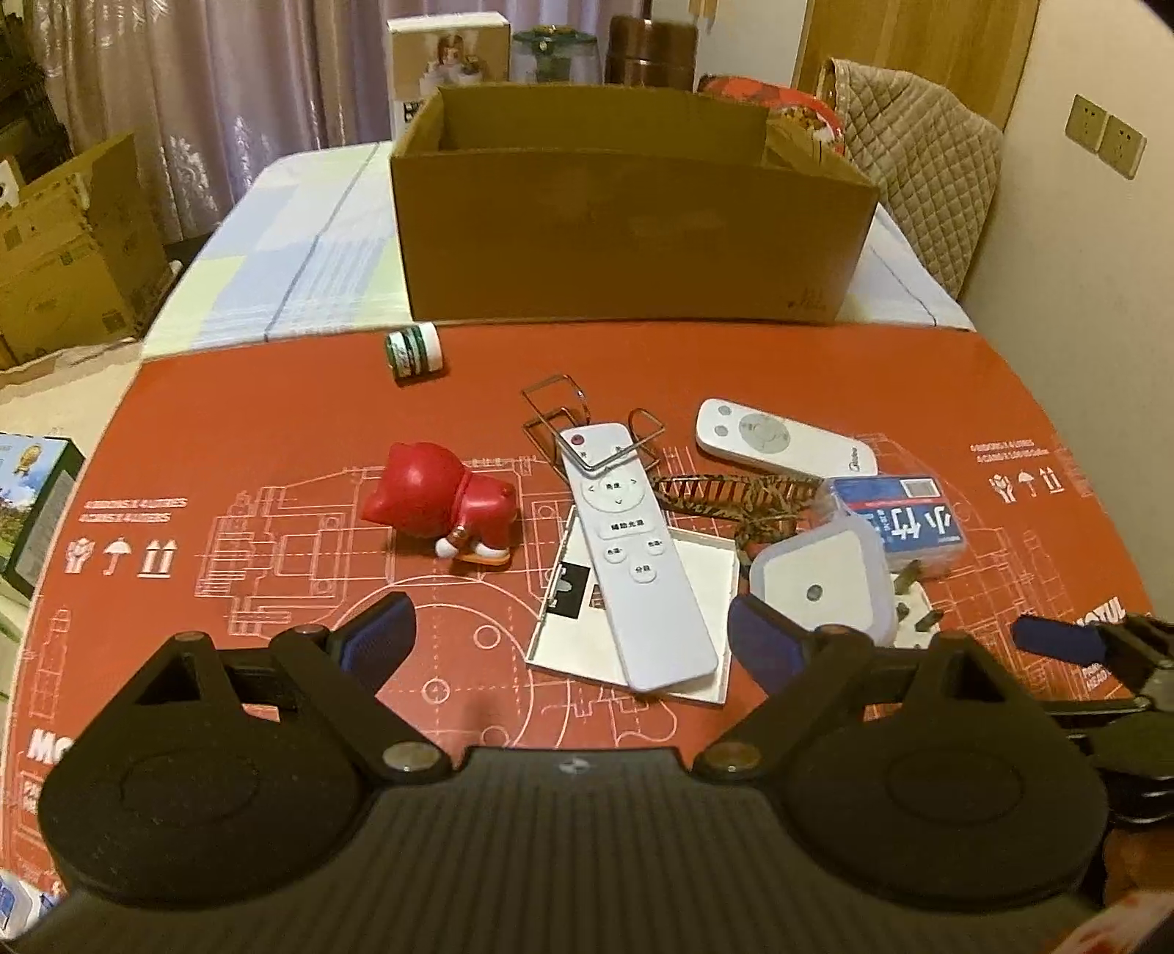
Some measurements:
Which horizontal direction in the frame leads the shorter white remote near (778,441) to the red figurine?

Left

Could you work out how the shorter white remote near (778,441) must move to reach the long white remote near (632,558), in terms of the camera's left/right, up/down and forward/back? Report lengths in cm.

Left: 9.2 centimetres, down: 5.6 centimetres, back: 5.9 centimetres

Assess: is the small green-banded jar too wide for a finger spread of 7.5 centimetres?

No

